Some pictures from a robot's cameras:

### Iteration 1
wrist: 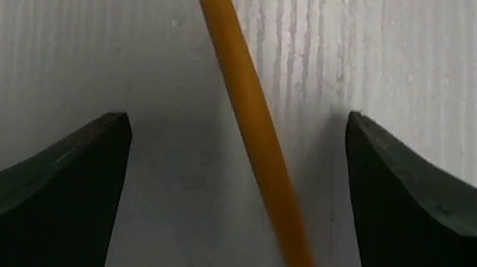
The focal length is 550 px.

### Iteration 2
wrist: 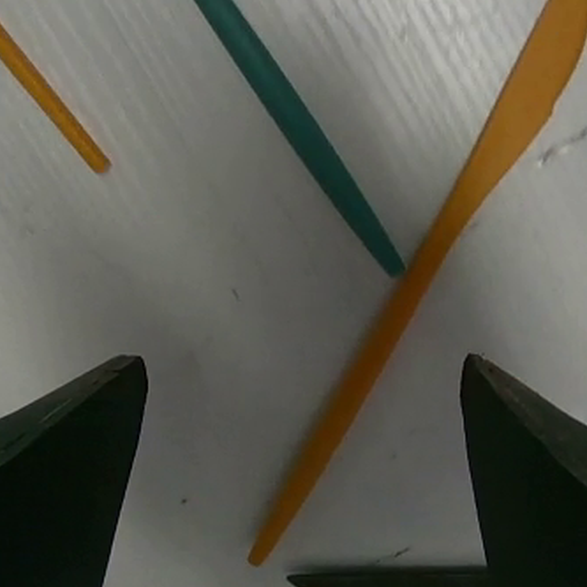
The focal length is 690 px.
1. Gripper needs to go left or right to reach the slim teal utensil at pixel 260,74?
left
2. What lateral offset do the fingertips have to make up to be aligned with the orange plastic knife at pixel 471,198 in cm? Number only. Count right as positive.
4.2
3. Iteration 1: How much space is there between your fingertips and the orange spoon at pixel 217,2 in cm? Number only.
3.4
